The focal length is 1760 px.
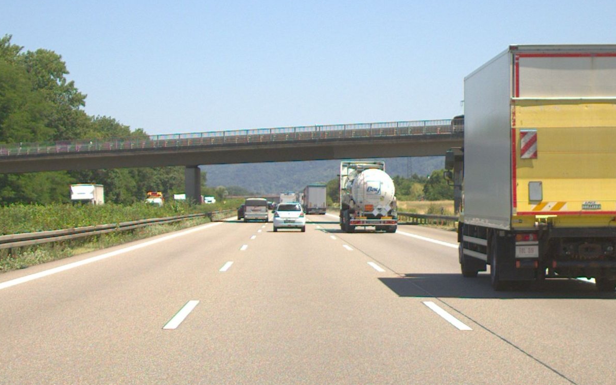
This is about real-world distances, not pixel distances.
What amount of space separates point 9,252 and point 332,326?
2148cm

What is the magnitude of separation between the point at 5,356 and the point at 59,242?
30.6 meters

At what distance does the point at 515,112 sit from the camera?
2889 centimetres

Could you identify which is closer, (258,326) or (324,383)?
(324,383)

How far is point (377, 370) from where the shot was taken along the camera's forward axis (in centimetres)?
1577

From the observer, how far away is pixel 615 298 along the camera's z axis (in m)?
27.5

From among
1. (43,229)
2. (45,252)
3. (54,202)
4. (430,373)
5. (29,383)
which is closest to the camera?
(29,383)

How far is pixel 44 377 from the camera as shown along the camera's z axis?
49.2 ft

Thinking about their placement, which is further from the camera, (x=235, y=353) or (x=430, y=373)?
(x=235, y=353)

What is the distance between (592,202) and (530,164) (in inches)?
42.7

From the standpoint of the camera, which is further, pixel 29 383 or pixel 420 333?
pixel 420 333

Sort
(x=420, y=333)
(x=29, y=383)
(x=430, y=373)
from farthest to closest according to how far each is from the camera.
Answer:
(x=420, y=333) > (x=430, y=373) > (x=29, y=383)

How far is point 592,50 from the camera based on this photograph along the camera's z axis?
87.3 ft

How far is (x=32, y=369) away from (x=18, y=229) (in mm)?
26073

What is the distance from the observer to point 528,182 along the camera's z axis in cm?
2656

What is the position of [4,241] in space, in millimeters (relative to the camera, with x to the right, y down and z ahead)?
(-6657, 1057, 38668)

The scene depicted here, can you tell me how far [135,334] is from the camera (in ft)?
64.1

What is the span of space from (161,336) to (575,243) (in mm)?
9816

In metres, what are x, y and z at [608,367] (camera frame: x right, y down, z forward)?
(2.76, 1.60, 16.20)

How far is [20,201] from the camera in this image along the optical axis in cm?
5128

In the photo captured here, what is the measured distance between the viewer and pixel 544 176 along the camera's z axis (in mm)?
26243

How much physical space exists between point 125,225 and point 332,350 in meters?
47.3

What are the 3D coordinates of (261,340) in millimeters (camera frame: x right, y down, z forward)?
(-498, 1585, 18909)
